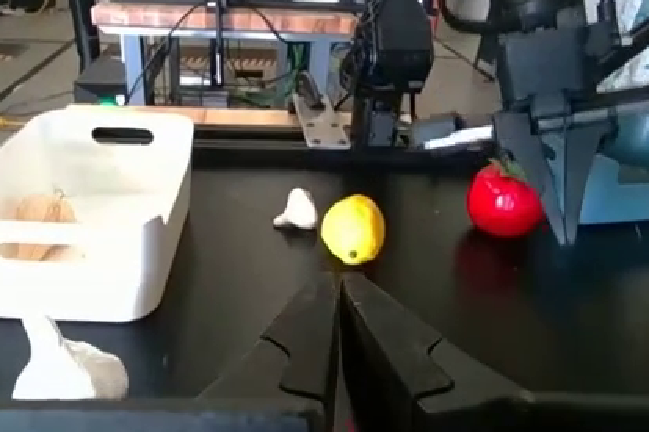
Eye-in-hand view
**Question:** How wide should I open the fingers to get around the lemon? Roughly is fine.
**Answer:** approx. 5cm

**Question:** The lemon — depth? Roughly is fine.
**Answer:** approx. 40cm

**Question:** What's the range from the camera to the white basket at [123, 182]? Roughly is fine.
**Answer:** approx. 49cm

